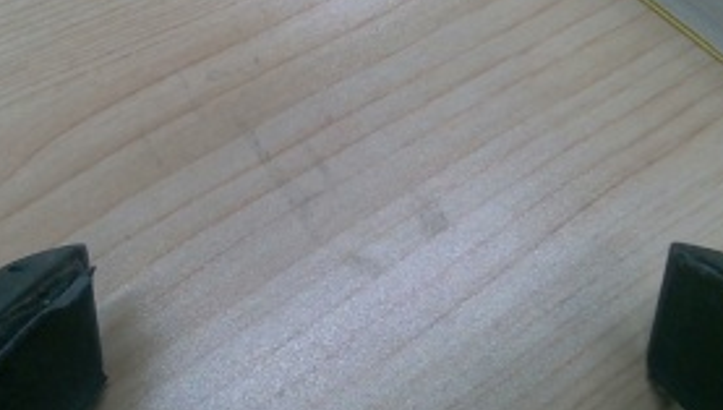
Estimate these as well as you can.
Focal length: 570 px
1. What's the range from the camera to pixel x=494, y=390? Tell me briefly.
The estimated depth of pixel x=494, y=390 from the camera is 0.098 m.
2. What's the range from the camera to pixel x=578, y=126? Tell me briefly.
The estimated depth of pixel x=578, y=126 from the camera is 0.125 m.
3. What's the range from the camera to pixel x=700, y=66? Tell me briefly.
The estimated depth of pixel x=700, y=66 from the camera is 0.135 m.
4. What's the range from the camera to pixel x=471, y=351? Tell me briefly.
The estimated depth of pixel x=471, y=351 from the camera is 0.100 m.
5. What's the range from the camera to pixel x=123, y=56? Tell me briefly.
The estimated depth of pixel x=123, y=56 from the camera is 0.127 m.
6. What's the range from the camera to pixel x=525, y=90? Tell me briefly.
The estimated depth of pixel x=525, y=90 from the camera is 0.129 m.
